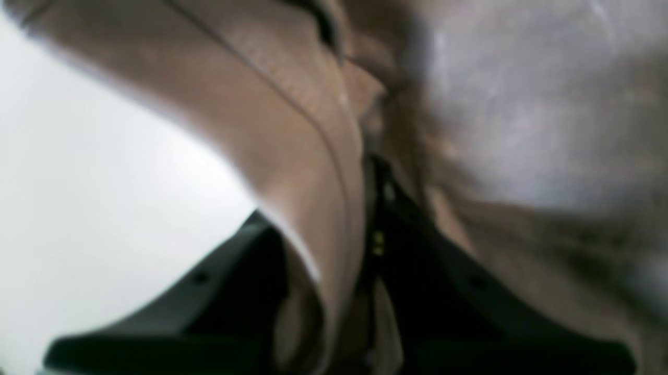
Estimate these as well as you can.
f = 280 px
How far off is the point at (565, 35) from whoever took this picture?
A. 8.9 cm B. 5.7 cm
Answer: A.
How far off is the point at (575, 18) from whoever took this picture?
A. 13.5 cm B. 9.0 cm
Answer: B.
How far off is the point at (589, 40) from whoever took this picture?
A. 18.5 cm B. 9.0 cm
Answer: B.
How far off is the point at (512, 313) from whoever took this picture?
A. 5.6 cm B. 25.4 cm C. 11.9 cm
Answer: A.
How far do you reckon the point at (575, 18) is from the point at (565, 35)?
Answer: 0.8 cm.
